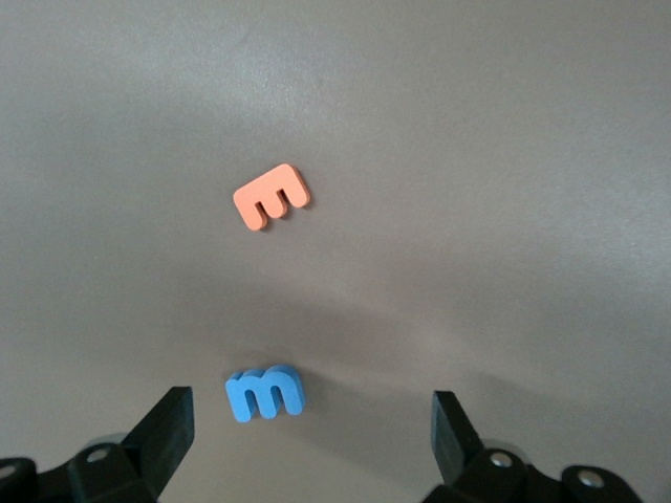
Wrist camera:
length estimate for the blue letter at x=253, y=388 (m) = 0.04
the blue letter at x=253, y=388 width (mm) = 25
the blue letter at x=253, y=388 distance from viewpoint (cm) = 20
